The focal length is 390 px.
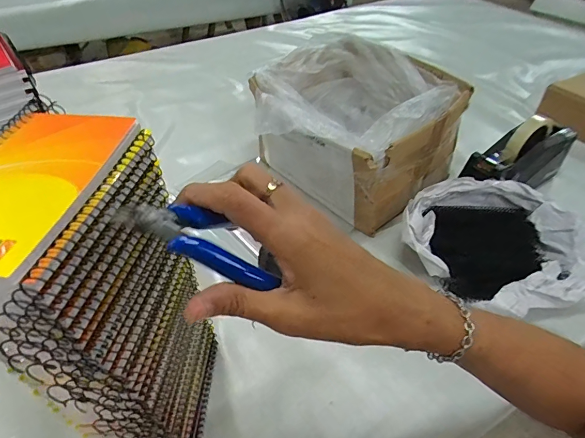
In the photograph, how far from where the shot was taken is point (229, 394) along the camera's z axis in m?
0.437

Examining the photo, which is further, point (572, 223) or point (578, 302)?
point (572, 223)

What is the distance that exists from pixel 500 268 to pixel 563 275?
2.98 inches

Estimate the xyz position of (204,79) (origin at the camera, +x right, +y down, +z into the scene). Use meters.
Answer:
(-0.251, -0.398, 1.113)

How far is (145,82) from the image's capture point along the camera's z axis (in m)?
1.133

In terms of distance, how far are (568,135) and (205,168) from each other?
0.648m

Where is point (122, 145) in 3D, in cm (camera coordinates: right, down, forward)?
(-10.7, -4.6, 24.5)

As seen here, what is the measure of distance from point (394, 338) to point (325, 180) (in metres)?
0.394

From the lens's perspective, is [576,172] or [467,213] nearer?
[467,213]

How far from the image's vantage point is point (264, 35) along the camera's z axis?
1317mm

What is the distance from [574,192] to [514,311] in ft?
1.390

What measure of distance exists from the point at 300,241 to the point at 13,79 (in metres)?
0.389

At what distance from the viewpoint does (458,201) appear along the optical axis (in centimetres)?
58.9

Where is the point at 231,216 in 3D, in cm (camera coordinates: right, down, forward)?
(-3.4, -0.1, 21.4)

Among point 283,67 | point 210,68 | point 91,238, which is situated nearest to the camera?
point 91,238

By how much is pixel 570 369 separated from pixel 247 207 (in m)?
0.267

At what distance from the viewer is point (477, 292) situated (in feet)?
1.692

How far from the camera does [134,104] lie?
37.62 inches

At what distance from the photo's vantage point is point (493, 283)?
1.683ft

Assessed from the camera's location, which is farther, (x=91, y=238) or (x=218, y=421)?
(x=218, y=421)

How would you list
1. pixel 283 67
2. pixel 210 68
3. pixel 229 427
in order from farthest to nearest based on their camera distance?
pixel 210 68 > pixel 283 67 > pixel 229 427

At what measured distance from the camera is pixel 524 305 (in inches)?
18.85

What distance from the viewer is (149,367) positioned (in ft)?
0.964
